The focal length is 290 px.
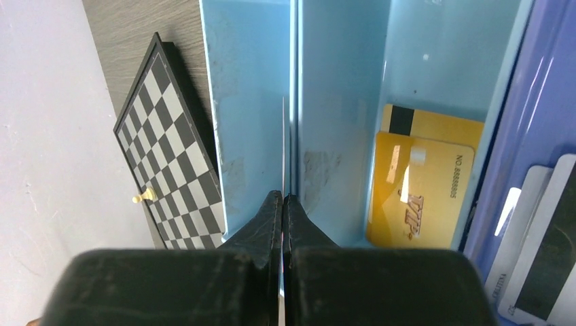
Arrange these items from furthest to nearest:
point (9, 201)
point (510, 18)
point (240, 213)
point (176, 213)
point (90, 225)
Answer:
point (90, 225) → point (9, 201) → point (176, 213) → point (240, 213) → point (510, 18)

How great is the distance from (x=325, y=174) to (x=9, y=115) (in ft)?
2.096

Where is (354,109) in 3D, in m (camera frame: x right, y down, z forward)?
(0.036, -0.030, 0.161)

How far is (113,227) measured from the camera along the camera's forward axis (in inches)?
26.96

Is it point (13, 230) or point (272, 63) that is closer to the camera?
point (272, 63)

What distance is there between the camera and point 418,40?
151 millimetres

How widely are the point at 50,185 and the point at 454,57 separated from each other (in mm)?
719

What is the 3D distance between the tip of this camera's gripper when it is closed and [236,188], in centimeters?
7.5

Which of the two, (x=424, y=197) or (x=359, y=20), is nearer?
(x=359, y=20)

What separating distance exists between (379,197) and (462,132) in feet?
0.217

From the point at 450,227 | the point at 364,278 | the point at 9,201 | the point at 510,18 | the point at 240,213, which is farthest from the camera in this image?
the point at 9,201

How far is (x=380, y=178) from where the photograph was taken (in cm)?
18.8

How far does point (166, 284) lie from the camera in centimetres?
3.1

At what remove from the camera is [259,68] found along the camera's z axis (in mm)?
197

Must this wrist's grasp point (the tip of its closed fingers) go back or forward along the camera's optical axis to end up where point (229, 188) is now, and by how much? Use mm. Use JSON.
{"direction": "forward", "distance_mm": 63}

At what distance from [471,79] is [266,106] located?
12.6 cm

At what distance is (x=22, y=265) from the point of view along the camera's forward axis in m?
0.578

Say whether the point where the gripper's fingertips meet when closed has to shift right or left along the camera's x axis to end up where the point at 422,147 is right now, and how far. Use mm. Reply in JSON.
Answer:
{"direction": "right", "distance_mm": 77}

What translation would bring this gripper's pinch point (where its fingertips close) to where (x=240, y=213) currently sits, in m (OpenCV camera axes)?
(-0.034, 0.021, 0.076)

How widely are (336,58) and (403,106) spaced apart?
0.055m

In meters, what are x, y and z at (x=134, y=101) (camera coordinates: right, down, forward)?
(-0.225, -0.090, 0.422)

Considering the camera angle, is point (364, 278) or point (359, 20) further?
point (359, 20)

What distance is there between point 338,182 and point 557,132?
0.099m

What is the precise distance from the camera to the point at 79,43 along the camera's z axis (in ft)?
1.853

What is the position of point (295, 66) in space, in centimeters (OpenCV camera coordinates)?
(0.2, -4.1, 12.3)

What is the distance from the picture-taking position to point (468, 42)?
5.34 inches

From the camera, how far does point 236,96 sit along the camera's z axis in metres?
0.192
